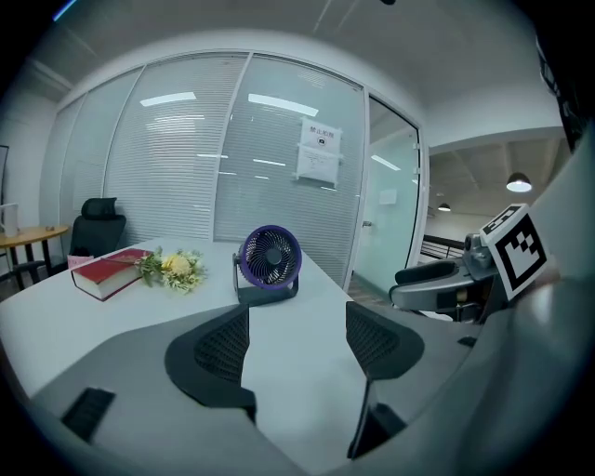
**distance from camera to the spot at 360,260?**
228.5 centimeters

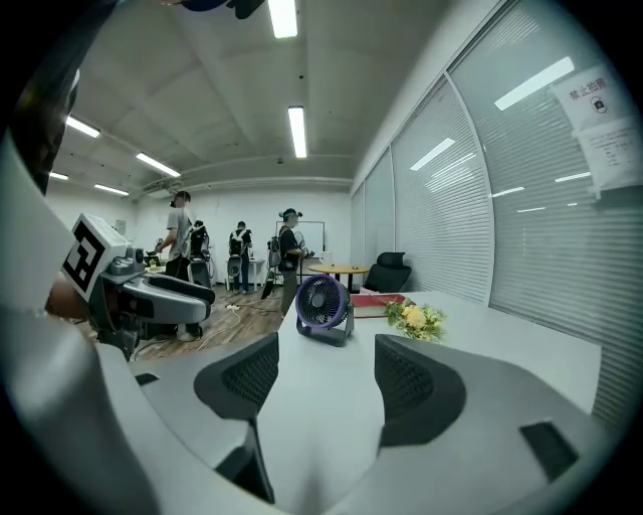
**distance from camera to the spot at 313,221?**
376.4 centimeters

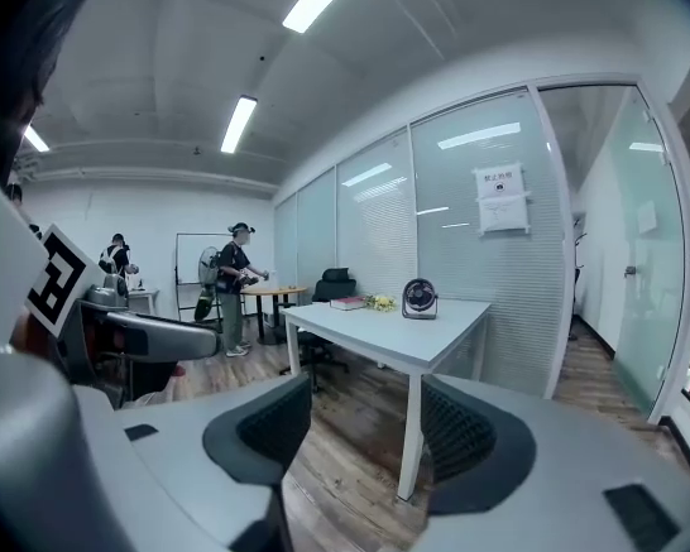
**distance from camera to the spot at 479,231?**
117.9 centimeters

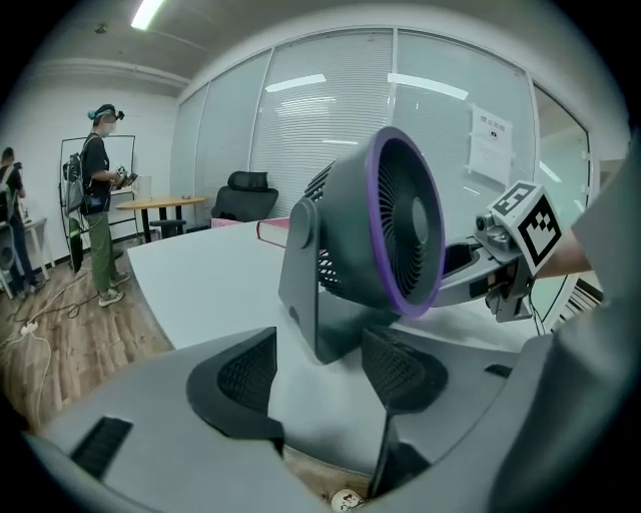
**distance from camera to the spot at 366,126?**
77.0 centimeters

